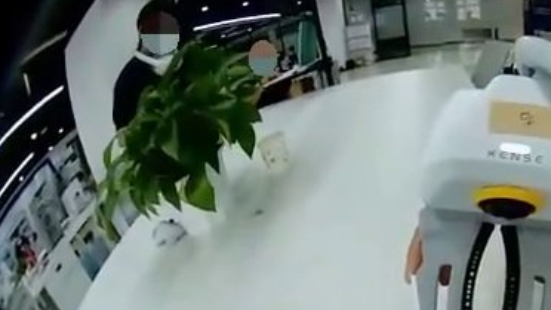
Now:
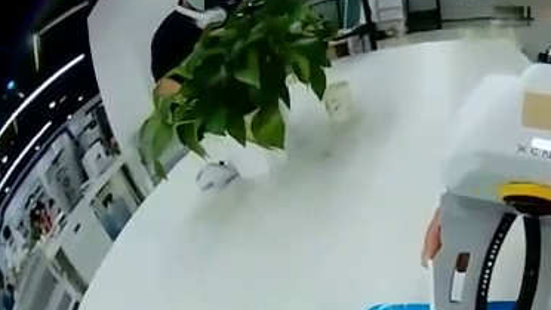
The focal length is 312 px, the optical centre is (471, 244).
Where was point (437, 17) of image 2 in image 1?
[406, 43]
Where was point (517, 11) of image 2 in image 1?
[485, 33]
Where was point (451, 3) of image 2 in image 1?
[419, 29]
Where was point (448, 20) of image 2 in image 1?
[416, 46]
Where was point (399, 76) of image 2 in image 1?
[344, 116]
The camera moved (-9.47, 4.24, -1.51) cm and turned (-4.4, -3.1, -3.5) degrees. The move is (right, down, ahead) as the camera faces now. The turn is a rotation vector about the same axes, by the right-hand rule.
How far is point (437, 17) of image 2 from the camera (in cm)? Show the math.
In image 1: (406, 43)
Lens distortion: too large to triangulate
Depth by eye ≈ 465.7 cm
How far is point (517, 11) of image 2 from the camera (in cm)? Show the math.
In image 1: (485, 33)
Lens distortion: too large to triangulate
Depth by eye ≈ 448.3 cm
